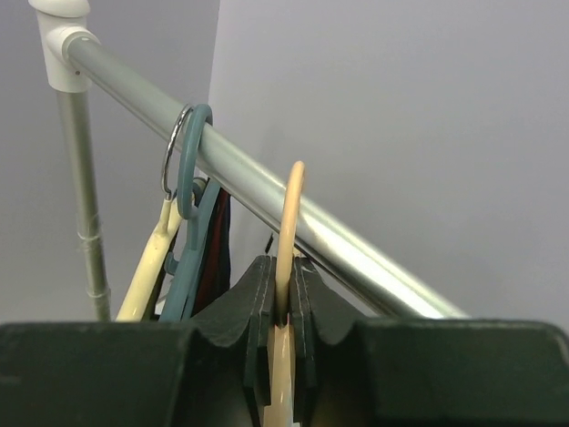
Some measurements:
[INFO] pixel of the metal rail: x=358, y=254
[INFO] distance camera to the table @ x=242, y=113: not in frame
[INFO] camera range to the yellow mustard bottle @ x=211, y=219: no yellow mustard bottle in view
